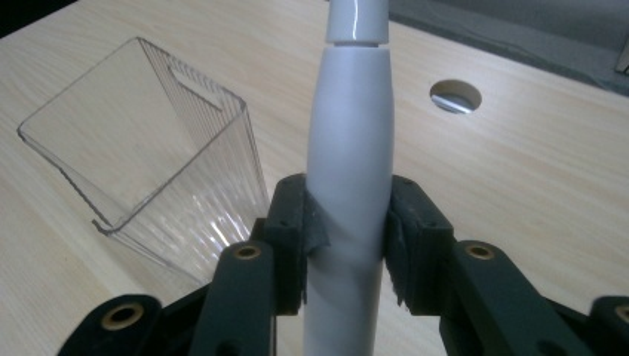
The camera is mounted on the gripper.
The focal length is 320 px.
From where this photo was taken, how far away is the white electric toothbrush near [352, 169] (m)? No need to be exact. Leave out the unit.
0.08
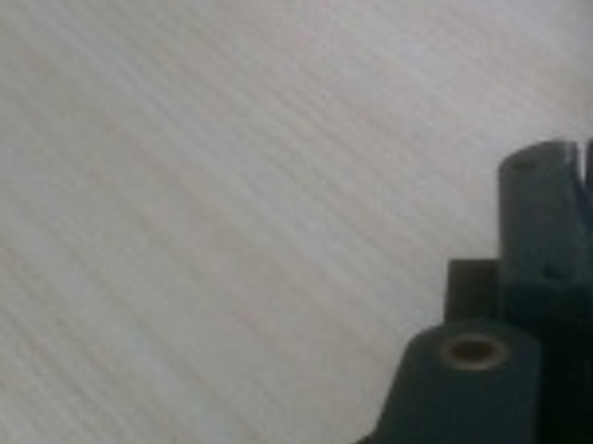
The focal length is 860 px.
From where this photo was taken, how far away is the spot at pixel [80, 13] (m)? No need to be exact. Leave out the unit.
0.17
